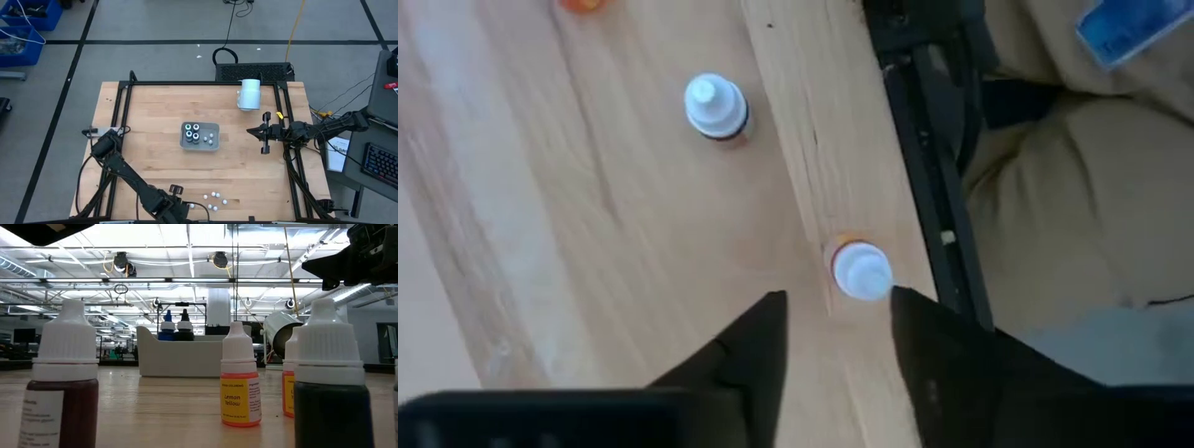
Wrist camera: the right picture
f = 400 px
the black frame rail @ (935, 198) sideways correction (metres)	right 0.045
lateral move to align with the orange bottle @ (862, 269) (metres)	right 0.008
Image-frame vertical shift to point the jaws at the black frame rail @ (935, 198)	up
